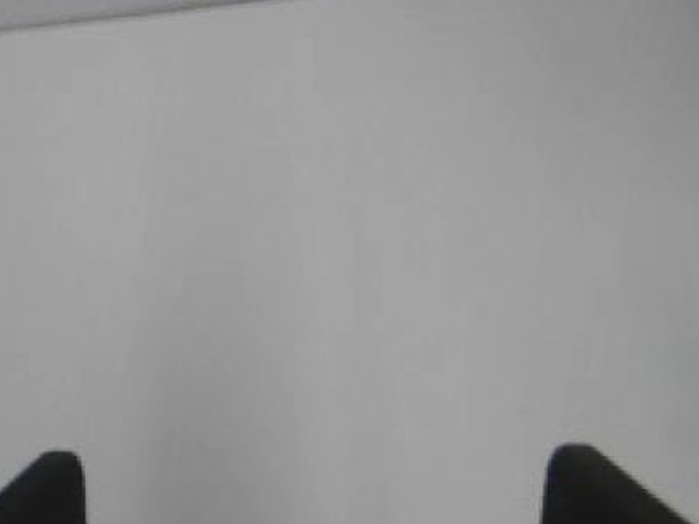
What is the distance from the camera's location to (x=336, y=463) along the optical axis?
418mm

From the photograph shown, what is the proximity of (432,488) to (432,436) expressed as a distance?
25 mm

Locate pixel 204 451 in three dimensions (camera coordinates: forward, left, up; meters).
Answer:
(0.422, 0.072, -0.094)

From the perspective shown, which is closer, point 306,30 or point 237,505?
point 237,505

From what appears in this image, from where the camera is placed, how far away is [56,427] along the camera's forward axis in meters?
0.43

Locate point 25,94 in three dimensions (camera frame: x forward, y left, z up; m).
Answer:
(0.516, 0.199, 0.103)

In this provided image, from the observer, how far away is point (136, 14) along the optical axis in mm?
538

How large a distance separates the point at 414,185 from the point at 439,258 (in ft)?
0.15

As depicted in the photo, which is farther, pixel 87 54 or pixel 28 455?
pixel 87 54

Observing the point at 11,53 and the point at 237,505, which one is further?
the point at 11,53

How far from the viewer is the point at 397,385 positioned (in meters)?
0.43

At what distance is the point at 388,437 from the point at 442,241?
11.1cm

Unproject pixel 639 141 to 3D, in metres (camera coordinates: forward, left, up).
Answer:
(0.489, -0.160, 0.067)

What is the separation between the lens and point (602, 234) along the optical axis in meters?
0.47

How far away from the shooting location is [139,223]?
0.48 m

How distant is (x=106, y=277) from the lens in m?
0.46

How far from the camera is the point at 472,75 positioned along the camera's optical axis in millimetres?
510

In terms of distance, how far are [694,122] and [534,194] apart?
100 mm

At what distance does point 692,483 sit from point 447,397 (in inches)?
4.61

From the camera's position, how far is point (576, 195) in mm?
476

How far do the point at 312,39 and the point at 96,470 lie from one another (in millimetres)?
282
